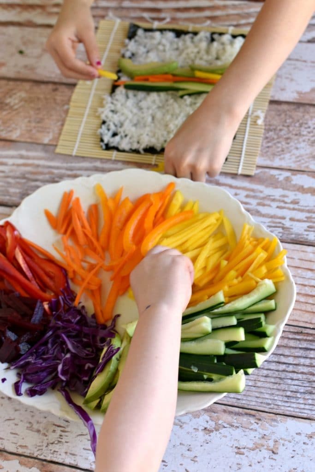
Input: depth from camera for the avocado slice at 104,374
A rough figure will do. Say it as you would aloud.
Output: Seven hundred forty-five millimetres.
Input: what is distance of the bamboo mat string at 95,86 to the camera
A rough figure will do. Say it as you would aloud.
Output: One thousand one millimetres.
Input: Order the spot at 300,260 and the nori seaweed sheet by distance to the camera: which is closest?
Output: The spot at 300,260.
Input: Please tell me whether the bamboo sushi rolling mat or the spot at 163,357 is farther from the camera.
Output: The bamboo sushi rolling mat.
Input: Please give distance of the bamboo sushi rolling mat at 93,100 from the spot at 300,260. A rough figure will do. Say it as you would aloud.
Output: Three hundred forty-four millimetres.
